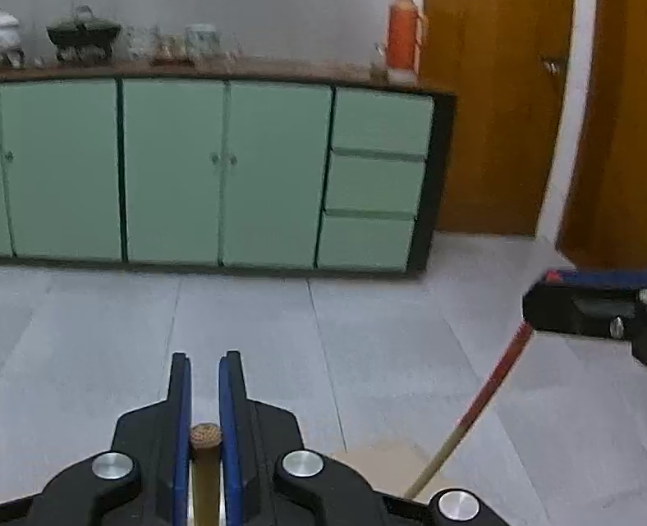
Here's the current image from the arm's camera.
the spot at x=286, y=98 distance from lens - 164 cm
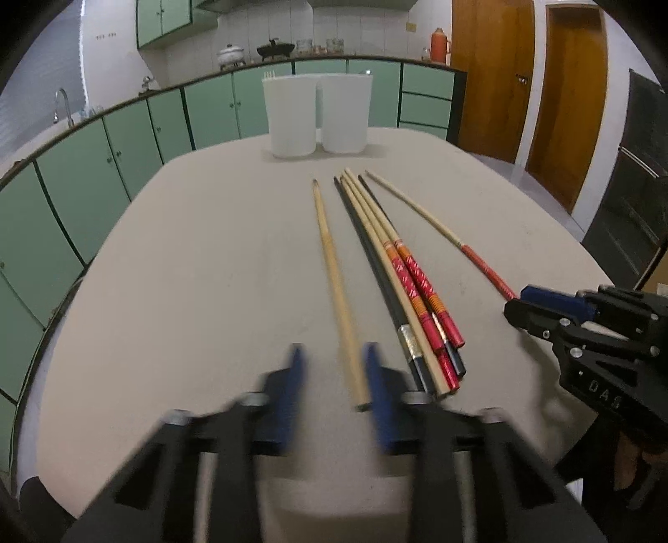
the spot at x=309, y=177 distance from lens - 28 cm
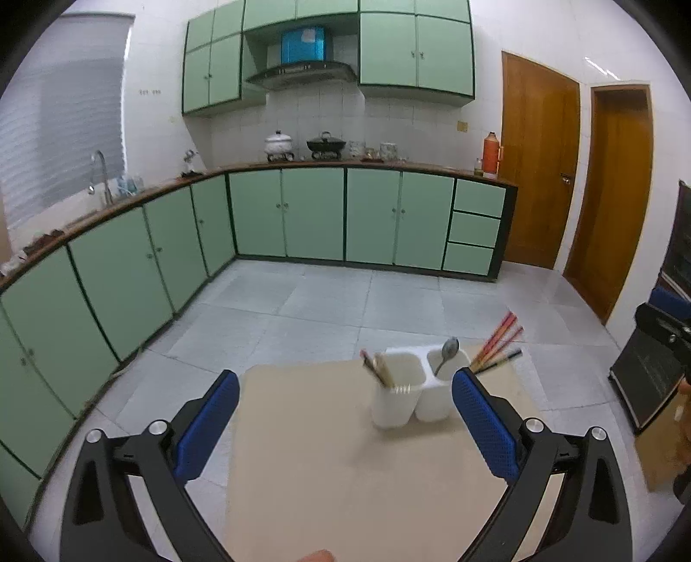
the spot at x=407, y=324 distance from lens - 144 cm
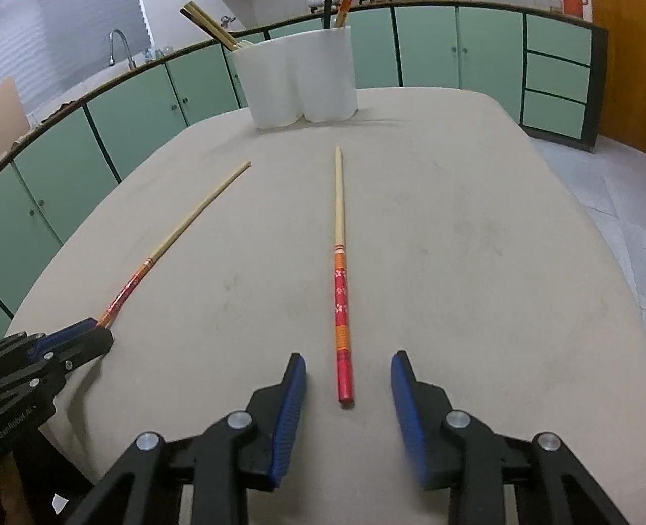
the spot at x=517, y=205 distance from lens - 18 cm
